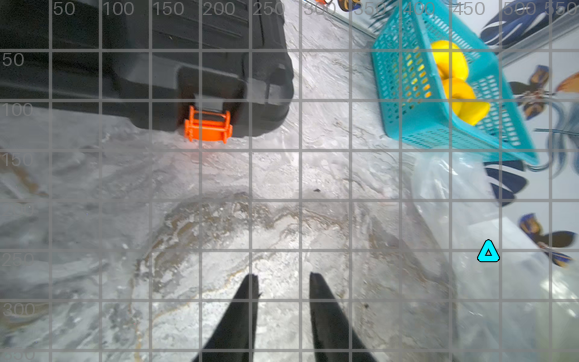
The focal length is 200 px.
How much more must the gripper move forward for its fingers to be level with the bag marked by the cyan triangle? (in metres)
0.12
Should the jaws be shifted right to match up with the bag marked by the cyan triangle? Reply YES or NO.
YES.
